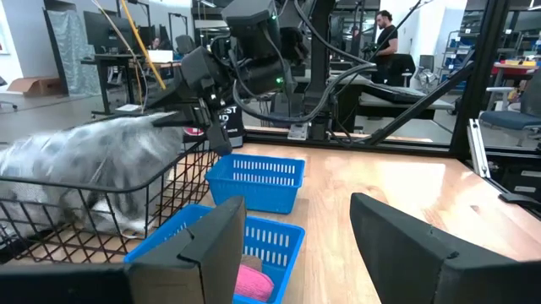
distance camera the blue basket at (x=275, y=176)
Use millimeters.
It's roughly 505 mm from the lens.

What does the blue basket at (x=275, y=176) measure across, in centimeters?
Around 14.2 cm, I'd say.

